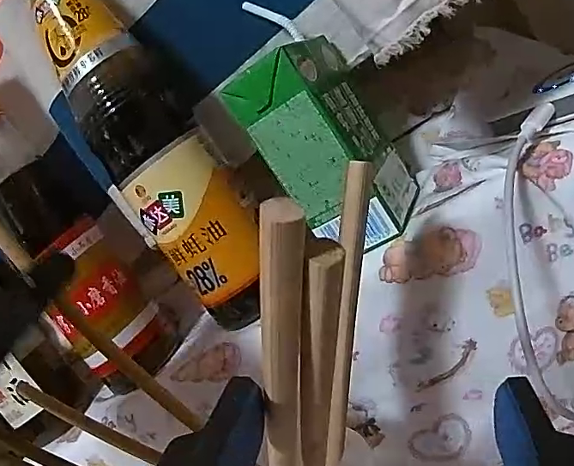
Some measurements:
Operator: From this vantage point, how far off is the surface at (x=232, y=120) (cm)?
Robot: 31.4
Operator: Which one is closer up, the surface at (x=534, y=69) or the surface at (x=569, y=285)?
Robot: surface at (x=569, y=285)
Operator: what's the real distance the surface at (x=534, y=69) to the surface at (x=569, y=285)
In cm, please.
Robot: 14.6
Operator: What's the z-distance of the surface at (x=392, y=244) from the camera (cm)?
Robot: 24.6
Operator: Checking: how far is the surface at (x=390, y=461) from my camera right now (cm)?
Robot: 27.6
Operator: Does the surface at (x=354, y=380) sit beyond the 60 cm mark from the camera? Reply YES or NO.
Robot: NO
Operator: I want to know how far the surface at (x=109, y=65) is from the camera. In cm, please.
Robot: 25.6
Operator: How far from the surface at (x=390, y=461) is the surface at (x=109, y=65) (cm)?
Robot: 26.5
